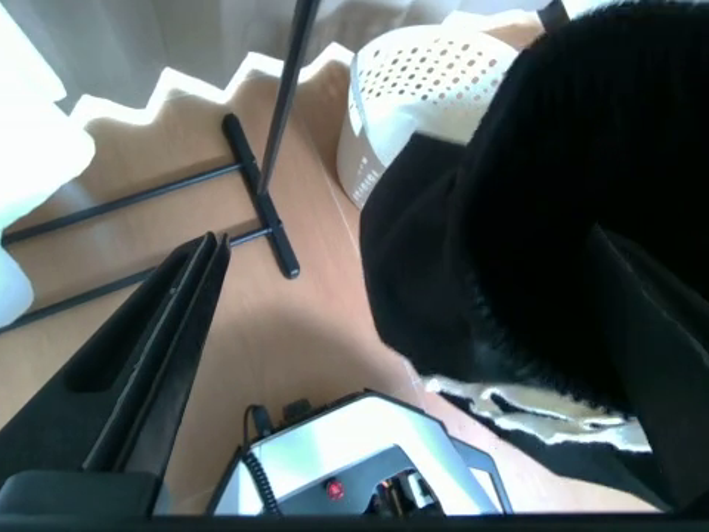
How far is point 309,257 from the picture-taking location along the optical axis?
3.849 ft

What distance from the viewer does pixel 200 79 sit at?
1.079 meters

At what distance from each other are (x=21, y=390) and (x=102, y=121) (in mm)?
589

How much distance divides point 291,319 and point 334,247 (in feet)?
0.682

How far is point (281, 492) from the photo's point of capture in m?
0.778

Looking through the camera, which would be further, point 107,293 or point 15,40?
point 107,293

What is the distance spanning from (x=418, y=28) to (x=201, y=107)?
21.30 inches

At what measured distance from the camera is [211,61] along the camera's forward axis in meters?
1.026

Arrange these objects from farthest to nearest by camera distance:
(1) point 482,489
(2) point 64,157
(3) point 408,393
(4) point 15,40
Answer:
(3) point 408,393 → (1) point 482,489 → (2) point 64,157 → (4) point 15,40

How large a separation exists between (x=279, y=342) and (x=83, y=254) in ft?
1.501

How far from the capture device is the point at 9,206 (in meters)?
0.678

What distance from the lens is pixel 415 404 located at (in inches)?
45.37

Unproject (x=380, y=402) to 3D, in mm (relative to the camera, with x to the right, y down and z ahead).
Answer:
(47, 243, 861)

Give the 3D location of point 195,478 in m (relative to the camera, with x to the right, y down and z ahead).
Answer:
(-0.323, 0.434, 0.990)

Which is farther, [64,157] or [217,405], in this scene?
[217,405]

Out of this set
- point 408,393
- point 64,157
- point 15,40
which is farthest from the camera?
point 408,393

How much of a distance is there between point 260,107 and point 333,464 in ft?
2.795

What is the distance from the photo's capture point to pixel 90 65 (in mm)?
866

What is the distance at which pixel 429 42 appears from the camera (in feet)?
3.484

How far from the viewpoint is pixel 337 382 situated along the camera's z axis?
112.0cm

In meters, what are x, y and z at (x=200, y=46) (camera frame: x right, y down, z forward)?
(-0.307, -0.439, 0.968)

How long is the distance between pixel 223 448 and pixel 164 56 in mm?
805
